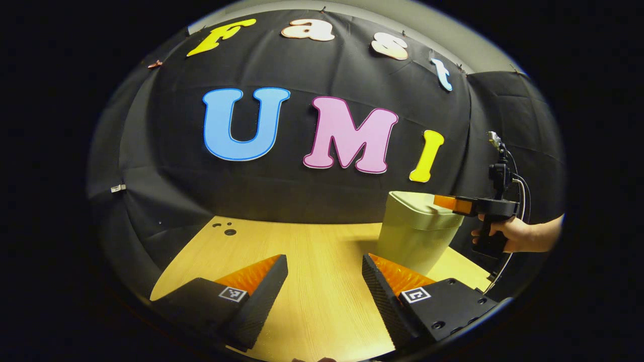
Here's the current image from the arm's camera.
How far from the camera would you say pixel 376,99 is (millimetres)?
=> 487
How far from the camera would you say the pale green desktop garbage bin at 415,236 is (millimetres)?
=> 330
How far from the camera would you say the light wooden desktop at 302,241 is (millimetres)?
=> 590
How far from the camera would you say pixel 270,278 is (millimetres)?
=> 91
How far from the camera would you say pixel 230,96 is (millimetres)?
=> 387
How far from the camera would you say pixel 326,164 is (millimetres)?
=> 571
